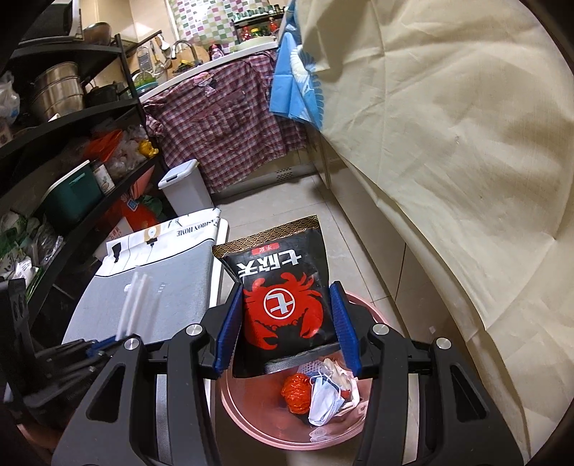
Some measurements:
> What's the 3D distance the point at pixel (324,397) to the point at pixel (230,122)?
46.9 inches
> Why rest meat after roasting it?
So it keeps more of its juices
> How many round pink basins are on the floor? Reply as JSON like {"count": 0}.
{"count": 1}
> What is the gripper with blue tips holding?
A black packet with a red crab design
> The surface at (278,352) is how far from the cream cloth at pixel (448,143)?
6.7 inches
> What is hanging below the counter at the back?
It is a dark red checked cloth.
